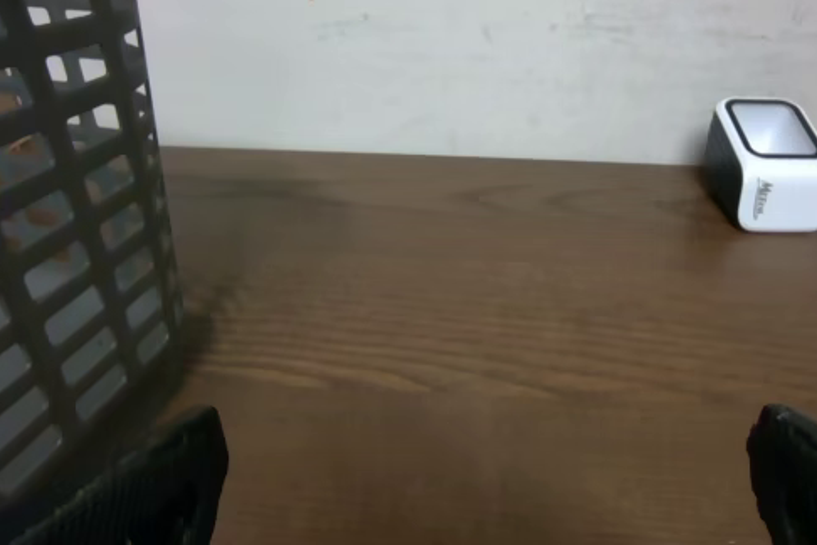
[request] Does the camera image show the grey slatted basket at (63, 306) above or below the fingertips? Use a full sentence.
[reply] In the camera image, the grey slatted basket at (63, 306) is above the fingertips.
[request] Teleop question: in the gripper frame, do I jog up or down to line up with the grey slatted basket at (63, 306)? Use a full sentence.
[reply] To aim directly at the grey slatted basket at (63, 306), the end effector must shift, in its own frame, down.
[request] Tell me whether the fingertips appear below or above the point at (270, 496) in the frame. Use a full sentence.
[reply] In the frame, the fingertips are above the point at (270, 496).
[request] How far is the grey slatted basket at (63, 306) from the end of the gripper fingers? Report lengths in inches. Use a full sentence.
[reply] From the end effector fingertips to the grey slatted basket it is 8 inches.
